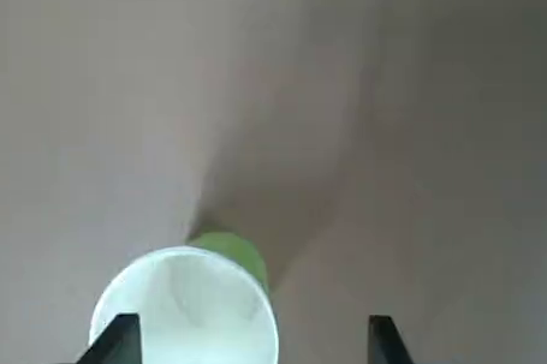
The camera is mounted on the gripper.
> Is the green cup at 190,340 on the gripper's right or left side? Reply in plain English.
The side of the gripper that the green cup at 190,340 is on is the left.
